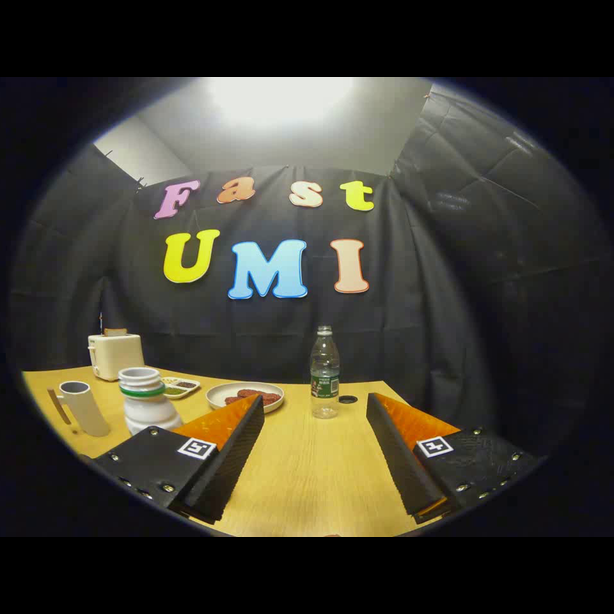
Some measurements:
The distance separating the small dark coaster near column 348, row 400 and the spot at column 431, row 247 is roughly eighty-four centimetres.
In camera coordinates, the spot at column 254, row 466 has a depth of twenty centimetres.
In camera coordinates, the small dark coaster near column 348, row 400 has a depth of forty-eight centimetres.
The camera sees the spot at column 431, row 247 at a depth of eighty-two centimetres.
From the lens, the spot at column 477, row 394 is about fifty-two centimetres away.
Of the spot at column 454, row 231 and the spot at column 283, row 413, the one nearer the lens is the spot at column 283, row 413.
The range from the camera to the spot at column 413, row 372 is seventy-six centimetres.
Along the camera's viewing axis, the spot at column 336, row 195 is ninety-two centimetres out.
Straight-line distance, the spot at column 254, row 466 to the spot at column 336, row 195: one hundred eighteen centimetres.
